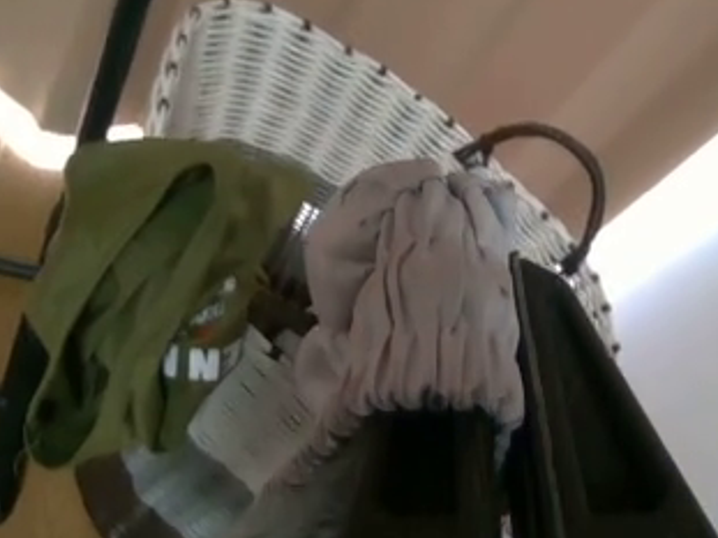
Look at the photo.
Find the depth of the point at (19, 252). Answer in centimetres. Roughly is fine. 85 centimetres
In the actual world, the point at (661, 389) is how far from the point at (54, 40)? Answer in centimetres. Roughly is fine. 87 centimetres
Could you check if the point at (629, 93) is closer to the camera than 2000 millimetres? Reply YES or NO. YES
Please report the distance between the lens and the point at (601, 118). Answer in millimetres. 983 millimetres
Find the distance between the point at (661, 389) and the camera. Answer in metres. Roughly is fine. 0.97 metres
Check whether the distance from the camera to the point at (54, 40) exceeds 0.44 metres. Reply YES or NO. YES
